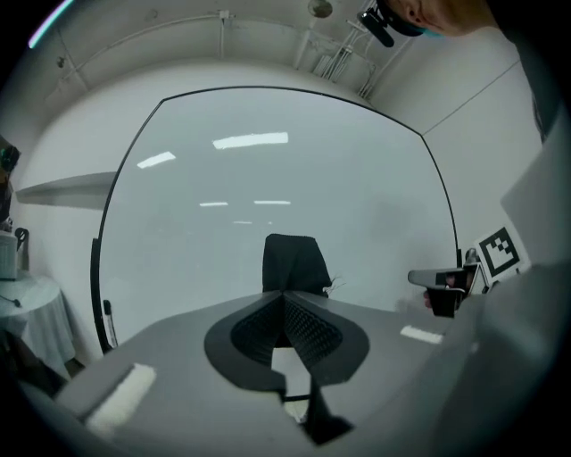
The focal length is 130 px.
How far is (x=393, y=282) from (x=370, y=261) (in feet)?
0.294

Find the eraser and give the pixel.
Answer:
(293,264)

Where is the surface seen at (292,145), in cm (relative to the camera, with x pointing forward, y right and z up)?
(28.4, 1.8, 18.7)

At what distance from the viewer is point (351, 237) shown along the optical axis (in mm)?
253

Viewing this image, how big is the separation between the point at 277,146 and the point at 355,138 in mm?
232

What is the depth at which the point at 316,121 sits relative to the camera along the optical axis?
1.031ft

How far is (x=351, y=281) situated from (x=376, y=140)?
16.70 inches

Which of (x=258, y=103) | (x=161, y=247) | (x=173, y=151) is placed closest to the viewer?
(x=161, y=247)

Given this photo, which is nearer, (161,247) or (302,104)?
(161,247)

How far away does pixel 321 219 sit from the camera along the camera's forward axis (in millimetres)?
254

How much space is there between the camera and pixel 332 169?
0.925ft

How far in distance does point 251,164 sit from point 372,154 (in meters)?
0.329

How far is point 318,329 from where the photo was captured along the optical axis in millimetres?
66

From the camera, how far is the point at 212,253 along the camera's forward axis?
0.723 ft

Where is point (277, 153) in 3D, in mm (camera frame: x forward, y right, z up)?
(275, -16, 160)

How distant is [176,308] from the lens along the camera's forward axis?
0.191 metres

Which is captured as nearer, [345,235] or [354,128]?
[345,235]

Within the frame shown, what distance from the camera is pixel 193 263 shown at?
21.3cm
